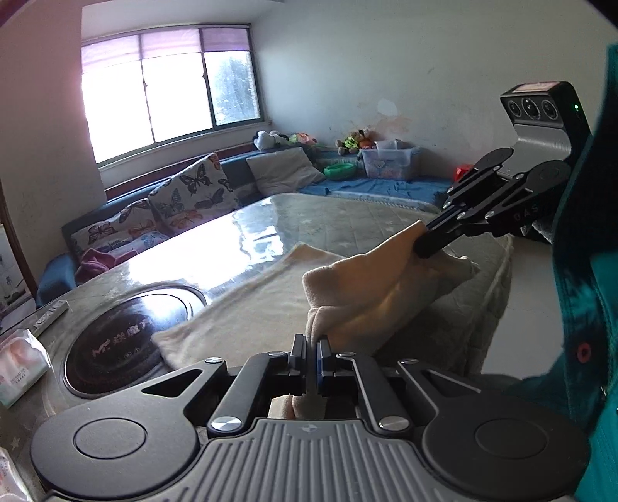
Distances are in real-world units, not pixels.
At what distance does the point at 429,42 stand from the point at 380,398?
2396mm

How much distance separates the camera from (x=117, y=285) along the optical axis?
498 mm

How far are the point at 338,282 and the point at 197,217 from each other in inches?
74.64

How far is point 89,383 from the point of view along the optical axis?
0.263 meters

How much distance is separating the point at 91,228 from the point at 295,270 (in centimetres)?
174.6

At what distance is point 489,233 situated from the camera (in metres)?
0.454

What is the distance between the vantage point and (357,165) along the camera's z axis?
7.550 ft

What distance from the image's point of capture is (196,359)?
28.9 cm

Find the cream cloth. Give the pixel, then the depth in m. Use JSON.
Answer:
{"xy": [247, 309], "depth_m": 0.360}

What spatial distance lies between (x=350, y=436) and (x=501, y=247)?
0.474m

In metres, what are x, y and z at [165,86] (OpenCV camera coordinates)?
(-1.490, -1.894, 2.210)

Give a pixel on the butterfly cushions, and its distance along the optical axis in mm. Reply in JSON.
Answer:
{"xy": [193, 193], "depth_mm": 1881}

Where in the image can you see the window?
(166, 89)

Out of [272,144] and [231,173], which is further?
[272,144]

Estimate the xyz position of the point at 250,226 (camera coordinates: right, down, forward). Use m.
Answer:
(-0.143, -0.105, 0.664)

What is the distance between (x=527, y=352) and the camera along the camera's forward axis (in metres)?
1.020

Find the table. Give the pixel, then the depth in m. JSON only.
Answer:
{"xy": [348, 220], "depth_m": 0.598}

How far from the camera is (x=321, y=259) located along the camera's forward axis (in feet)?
1.462

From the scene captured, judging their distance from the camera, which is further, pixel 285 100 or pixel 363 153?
pixel 285 100

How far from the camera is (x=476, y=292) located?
31.8cm
